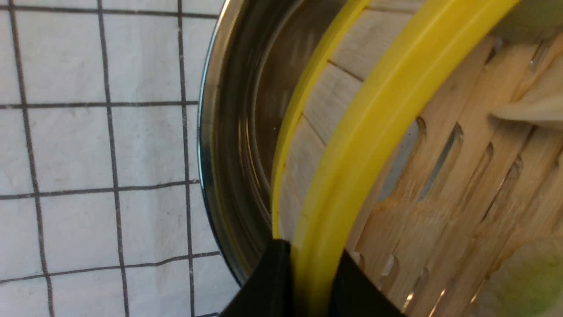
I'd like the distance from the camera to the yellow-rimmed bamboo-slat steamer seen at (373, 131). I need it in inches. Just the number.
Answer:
2.8
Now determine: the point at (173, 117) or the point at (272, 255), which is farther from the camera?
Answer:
point at (173, 117)
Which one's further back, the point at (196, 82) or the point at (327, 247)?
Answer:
point at (196, 82)
